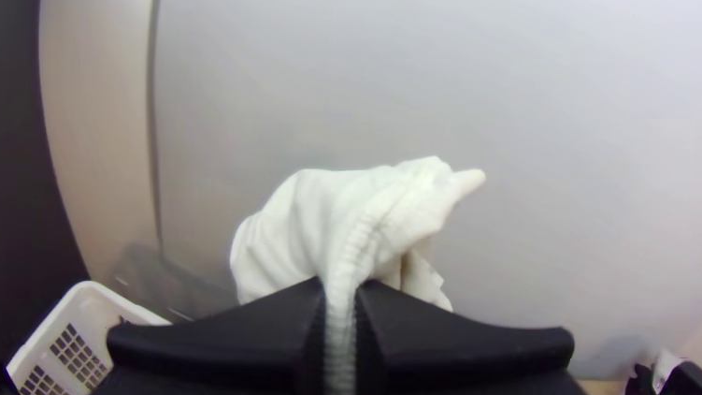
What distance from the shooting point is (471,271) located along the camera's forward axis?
2.019 feet

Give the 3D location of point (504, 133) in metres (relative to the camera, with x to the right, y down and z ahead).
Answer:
(0.248, -0.103, 0.472)

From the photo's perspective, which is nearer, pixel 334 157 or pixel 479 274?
pixel 334 157

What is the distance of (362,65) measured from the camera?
1.546 ft

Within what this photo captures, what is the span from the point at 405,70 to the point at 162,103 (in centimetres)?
49.3

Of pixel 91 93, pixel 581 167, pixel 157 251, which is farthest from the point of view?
pixel 157 251

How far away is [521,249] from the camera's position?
0.567 metres

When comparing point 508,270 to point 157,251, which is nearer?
point 508,270

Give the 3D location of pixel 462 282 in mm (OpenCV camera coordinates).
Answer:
(234, 177, 633)

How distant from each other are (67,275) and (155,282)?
0.598 m

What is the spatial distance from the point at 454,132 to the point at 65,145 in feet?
3.603

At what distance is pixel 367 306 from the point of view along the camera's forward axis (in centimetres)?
6.9

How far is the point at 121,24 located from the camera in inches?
19.62

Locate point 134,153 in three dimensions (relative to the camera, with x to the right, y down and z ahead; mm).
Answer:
(-530, -110, 657)

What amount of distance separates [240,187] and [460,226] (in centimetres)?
43.5

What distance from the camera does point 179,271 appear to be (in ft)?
2.663

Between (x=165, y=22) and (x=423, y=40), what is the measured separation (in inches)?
19.01

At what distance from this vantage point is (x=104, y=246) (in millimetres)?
901

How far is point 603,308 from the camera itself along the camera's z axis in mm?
595

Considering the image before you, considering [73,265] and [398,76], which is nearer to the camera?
[398,76]

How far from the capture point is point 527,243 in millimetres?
558

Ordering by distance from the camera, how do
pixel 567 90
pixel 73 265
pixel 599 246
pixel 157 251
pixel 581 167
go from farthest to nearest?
pixel 73 265 > pixel 157 251 > pixel 599 246 > pixel 581 167 > pixel 567 90

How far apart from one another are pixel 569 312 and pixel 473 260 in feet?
1.081
